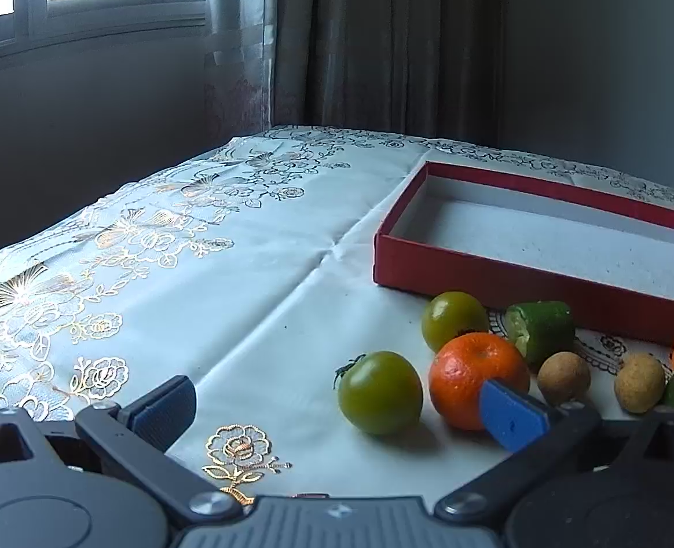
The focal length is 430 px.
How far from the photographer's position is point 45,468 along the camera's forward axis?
0.06 meters

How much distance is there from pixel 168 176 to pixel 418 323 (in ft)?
1.22

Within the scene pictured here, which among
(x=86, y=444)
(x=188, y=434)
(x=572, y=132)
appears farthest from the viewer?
(x=572, y=132)

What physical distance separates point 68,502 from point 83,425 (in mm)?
30

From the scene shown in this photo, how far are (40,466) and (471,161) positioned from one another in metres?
0.56

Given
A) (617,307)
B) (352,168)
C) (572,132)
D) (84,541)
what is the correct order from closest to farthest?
(84,541) < (617,307) < (352,168) < (572,132)

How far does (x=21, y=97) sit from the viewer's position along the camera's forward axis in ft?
1.91

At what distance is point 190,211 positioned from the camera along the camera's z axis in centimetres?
38.0

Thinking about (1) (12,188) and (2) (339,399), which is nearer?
(2) (339,399)

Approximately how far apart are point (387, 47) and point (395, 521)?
0.95 meters

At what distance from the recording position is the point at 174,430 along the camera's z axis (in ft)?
0.38

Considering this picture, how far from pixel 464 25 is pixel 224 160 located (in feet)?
2.94

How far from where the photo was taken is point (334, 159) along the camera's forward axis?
527 millimetres

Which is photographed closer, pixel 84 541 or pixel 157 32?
pixel 84 541

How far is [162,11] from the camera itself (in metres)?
0.69

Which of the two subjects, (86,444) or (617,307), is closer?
(86,444)

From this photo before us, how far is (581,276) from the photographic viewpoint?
283 mm

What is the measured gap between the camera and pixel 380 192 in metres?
0.43

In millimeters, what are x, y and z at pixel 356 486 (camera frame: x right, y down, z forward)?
(7, 78, 146)

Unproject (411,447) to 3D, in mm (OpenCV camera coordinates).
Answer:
(30, 70, 164)

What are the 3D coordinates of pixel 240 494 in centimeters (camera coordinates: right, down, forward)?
(-3.5, 7.9, 13.9)

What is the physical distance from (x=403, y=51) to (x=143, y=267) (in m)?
0.82

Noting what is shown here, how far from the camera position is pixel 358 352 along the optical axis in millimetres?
218
